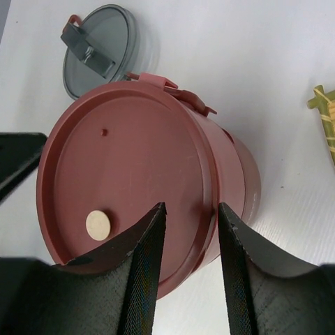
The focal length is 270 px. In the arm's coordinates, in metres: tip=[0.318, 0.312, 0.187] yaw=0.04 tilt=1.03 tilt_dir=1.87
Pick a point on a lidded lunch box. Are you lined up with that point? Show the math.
Lidded lunch box: pixel (127, 160)
Spot straight below the gripper: (198, 206)
Gap right in the picture ~ -0.054 m
Gap up in the picture ~ 0.029 m
Picture right, in the arm's axes = (cos(yaw), sin(yaw)) = (cos(0.04), sin(0.04)) = (0.999, 0.040)
Picture up, in the arm's axes = (-sin(yaw), cos(yaw)) = (-0.040, 0.999)
Move = gap right * picture right + gap up * picture up = -0.054 * (0.999, 0.040) + 0.029 * (-0.040, 0.999) = (-0.055, 0.027) m
New position = tip + move = (0.318, 0.312) + (-0.055, 0.027) = (0.263, 0.339) m
Length of the move = sqrt((-0.055)**2 + 0.027**2) = 0.061 m
Lined up (within 0.02 m)? 0.061 >= 0.02, so no
